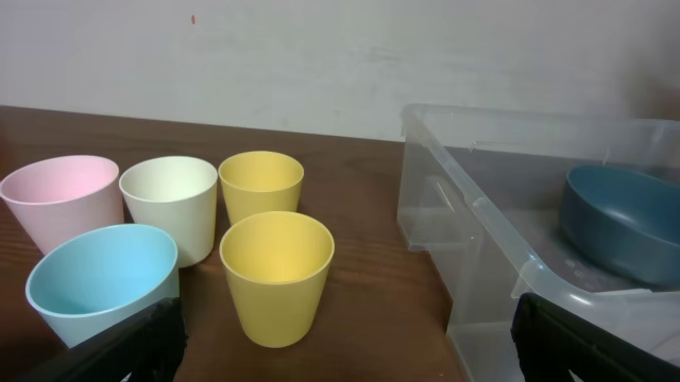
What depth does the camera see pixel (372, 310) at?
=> 302 millimetres
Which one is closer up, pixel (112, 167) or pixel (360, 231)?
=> pixel (112, 167)
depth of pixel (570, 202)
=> 383 millimetres
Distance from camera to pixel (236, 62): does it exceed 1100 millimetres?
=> no
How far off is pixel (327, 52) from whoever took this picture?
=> 533 millimetres
